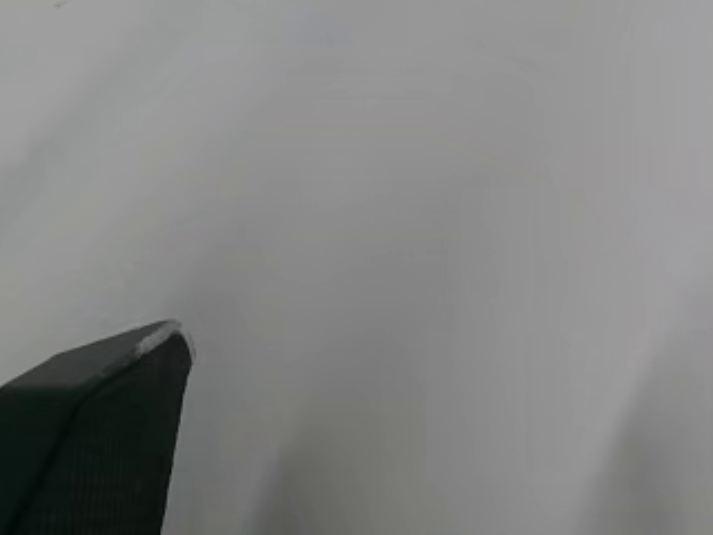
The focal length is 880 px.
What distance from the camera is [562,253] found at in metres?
0.142

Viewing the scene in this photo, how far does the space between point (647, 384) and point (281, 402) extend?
0.188ft

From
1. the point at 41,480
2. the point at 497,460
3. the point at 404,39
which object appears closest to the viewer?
the point at 41,480

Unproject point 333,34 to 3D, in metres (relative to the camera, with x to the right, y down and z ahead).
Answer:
(-0.004, -0.040, 0.152)

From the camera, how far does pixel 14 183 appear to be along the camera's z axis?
13.9 centimetres

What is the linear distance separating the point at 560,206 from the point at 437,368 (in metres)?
0.036

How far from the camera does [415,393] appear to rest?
132 millimetres

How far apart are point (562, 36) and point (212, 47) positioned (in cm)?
6.2

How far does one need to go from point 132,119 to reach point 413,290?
0.173 feet

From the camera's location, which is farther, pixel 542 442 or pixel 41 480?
pixel 542 442

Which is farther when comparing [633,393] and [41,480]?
[633,393]

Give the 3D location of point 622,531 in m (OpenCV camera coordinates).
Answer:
(0.040, 0.040, 0.127)

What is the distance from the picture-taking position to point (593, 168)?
0.147 meters

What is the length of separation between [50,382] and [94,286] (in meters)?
0.059

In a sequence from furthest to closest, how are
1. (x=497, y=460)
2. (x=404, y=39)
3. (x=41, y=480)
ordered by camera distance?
1. (x=404, y=39)
2. (x=497, y=460)
3. (x=41, y=480)

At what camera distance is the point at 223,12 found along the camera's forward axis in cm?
15.2

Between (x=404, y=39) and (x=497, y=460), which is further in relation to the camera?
(x=404, y=39)

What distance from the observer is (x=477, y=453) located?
0.130m

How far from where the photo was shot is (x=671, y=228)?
145 millimetres

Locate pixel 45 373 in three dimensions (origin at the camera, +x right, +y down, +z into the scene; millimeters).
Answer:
(-27, 9, 79)

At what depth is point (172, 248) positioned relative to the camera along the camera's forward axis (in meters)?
0.137

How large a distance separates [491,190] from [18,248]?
0.074 m

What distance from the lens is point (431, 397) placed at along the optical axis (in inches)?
5.20
